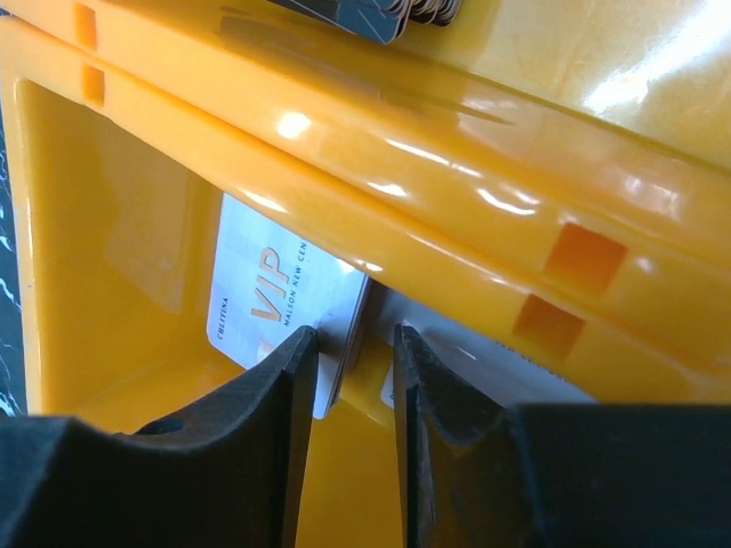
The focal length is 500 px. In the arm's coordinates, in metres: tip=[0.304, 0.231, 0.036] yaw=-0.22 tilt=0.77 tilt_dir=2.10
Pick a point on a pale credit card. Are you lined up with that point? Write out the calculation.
Pale credit card: pixel (286, 288)
Going straight down, the gripper lands at: (352, 337)
Error right in the picture: about -0.020 m
Error up in the picture: about 0.014 m
Picture right, in the arm's axes = (cos(yaw), sin(yaw)) = (cos(-0.22), sin(-0.22)) = (0.976, -0.218)
Picture up, in the arm's axes = (-sin(yaw), cos(yaw)) = (0.218, 0.976)
Move = error right * picture right + error up * picture up = -0.020 * (0.976, -0.218) + 0.014 * (0.218, 0.976) = (-0.016, 0.018) m
Goal = tip + move = (0.304, 0.231) + (-0.016, 0.018) = (0.288, 0.249) m
Length of the move = sqrt((-0.016)^2 + 0.018^2) = 0.024 m
Lined up (within 0.02 m)? 0.024 >= 0.02, so no
